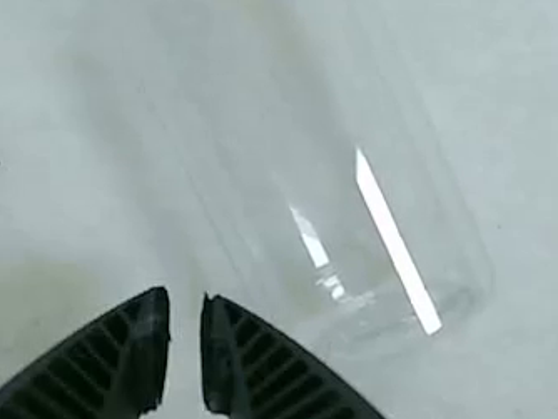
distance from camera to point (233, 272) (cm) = 16
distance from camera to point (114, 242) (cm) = 15
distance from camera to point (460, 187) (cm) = 16
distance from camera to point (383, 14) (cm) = 16
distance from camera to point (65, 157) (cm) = 15
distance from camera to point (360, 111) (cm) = 16
